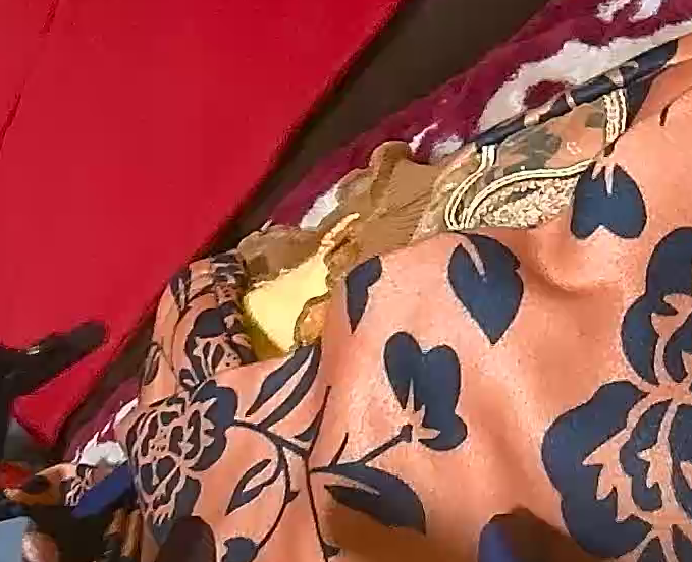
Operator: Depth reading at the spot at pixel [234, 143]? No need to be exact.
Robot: about 43 cm
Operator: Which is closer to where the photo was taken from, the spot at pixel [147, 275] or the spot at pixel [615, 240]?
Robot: the spot at pixel [615, 240]
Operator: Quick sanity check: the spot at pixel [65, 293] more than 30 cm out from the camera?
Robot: yes
